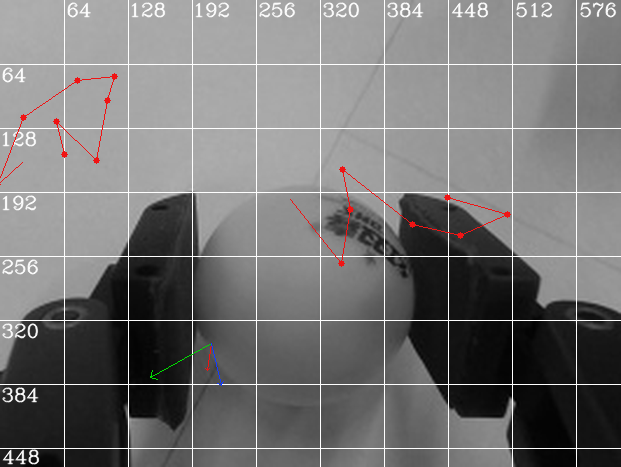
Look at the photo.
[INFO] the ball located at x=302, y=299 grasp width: 1.6 in
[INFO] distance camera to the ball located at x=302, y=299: 3.2 in
